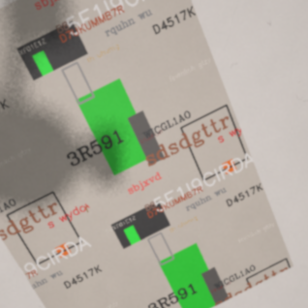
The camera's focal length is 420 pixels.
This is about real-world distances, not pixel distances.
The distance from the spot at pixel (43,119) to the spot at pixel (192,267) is 7.0 inches.
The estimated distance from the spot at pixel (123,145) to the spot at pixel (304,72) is 6.1 inches.
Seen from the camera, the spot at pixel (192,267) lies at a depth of 14.2 inches.
